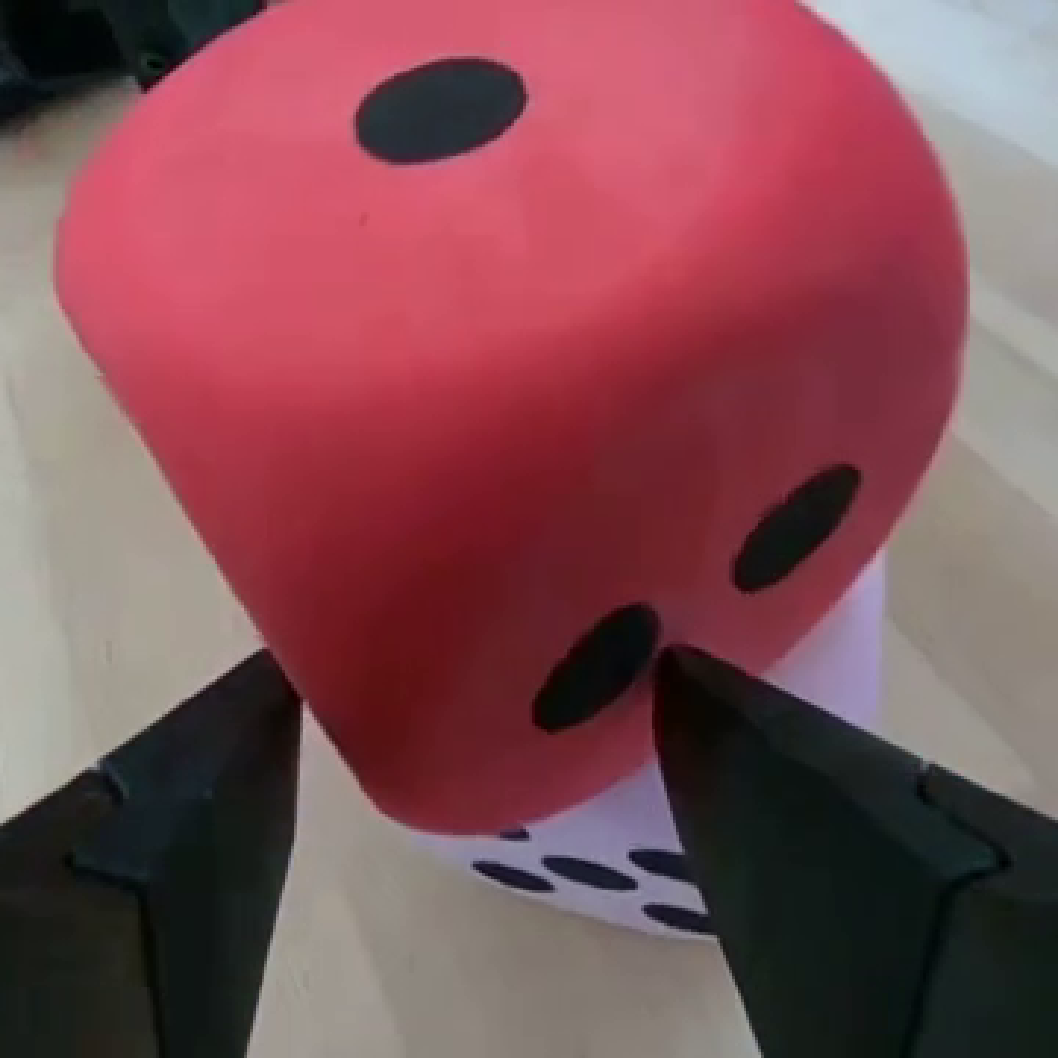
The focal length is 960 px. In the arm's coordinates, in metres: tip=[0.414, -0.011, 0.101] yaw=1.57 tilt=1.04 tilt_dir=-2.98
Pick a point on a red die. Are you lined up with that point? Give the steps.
Red die: at (512, 268)
Going straight down, the gripper lands at: (493, 683)
Offset right in the image ≈ 0.011 m
Offset up in the image ≈ 0.015 m
Image right, in the arm's axes = (cos(yaw), sin(yaw)) = (cos(1.57), sin(1.57)) = (0.001, 1.000)
Image up, in the arm's axes = (-sin(yaw), cos(yaw)) = (-1.000, 0.001)
Move = offset right × image right + offset up × image up = 0.011 × (0.001, 1.000) + 0.015 × (-1.000, 0.001) = (-0.015, 0.011) m
Target = tip + move = (0.414, -0.011) + (-0.015, 0.011) = (0.399, 0.000) m
Distance to move = √((-0.015)² + 0.011²) = 0.019 m
Lined up (within 0.02 m)? 0.019 < 0.02, so yes
